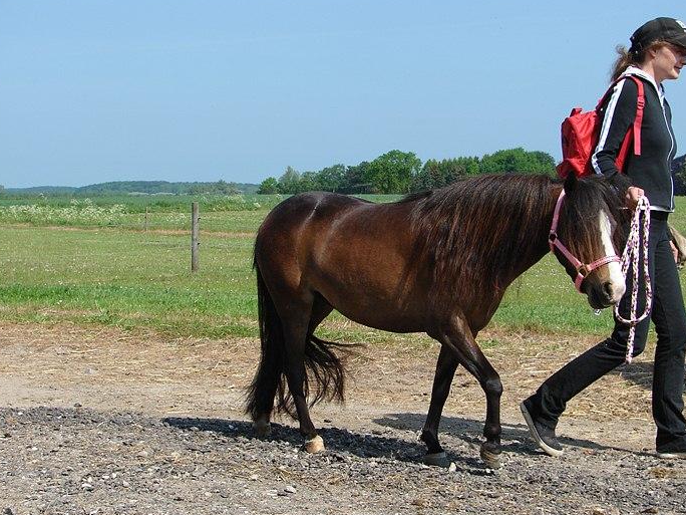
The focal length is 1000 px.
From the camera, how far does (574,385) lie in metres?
6.19

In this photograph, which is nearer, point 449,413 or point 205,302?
point 449,413

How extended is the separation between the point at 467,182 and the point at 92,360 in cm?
554

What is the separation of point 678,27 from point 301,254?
2.69 metres

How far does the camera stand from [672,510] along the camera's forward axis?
4.97 metres

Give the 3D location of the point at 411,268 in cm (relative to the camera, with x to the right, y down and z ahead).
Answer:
(41, 7, 593)

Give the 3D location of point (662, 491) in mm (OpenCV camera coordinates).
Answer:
(1701, 1244, 5290)

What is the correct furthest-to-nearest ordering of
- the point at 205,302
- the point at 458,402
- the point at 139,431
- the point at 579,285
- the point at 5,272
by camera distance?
the point at 5,272
the point at 205,302
the point at 458,402
the point at 139,431
the point at 579,285

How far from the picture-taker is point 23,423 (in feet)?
22.8

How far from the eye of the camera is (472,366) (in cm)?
564

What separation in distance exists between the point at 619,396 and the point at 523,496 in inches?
132

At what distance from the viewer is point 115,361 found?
10.0m

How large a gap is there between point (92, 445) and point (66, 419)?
3.08 feet

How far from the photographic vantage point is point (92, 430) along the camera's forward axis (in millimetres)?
6662

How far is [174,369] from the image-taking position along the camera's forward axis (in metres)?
9.65

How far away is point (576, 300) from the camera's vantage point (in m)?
16.4

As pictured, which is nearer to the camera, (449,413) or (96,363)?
(449,413)

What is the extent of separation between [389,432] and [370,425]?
31 centimetres

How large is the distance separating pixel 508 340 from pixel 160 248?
76.9 ft

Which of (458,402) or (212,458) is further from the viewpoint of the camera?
(458,402)

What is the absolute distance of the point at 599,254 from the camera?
522 cm

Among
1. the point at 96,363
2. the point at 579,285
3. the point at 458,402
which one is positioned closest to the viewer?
the point at 579,285

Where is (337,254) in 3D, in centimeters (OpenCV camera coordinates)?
(-3, -2, 627)
